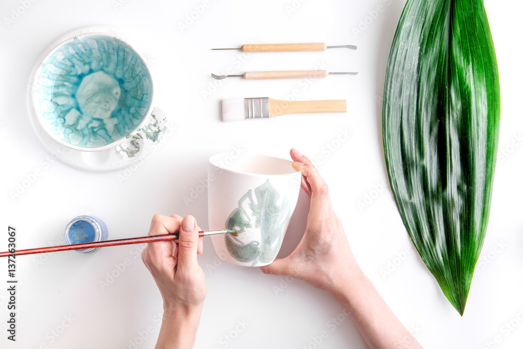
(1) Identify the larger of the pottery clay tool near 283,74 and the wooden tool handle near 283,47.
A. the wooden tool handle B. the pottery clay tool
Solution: B
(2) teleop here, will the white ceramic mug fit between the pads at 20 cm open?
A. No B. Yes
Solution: B
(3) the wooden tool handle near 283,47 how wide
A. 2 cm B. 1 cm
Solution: B
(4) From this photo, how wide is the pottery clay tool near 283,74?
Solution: 1 cm
